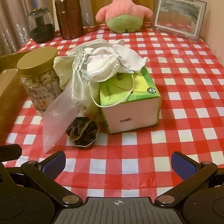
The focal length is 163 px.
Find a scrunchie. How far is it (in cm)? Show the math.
Location: (82, 134)
Opposite edges: (73, 144), (92, 120)
Size in the image = sqrt((92 - 73)^2 + (144 - 120)^2) = 31 px
Physical size: about 5.7 cm
Distance = focal length * physical size / size in the image = 163 * 5.7 / 31 = 30.0 cm
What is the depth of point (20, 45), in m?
1.696
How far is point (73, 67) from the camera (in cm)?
27.3
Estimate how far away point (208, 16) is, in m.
0.504
